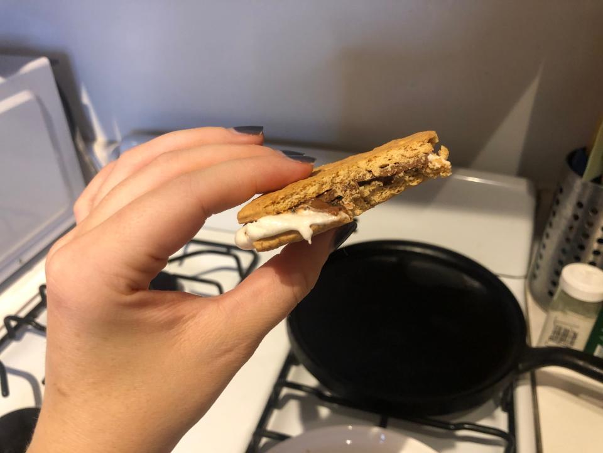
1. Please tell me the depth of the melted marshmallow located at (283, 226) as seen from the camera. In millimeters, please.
195 millimeters
